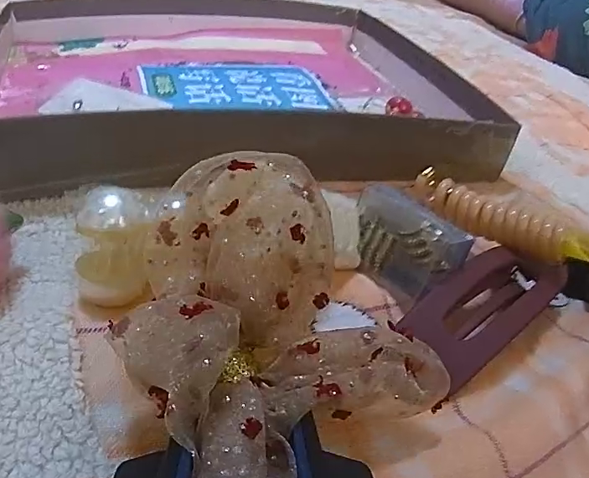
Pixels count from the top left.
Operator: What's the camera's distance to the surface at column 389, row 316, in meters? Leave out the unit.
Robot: 0.182
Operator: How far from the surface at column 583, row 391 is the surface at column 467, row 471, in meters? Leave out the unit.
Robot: 0.065
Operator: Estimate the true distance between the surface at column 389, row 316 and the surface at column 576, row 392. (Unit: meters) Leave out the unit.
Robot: 0.076
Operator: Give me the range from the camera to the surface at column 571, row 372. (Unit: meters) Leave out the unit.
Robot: 0.169
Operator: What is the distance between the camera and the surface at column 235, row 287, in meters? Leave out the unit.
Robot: 0.111
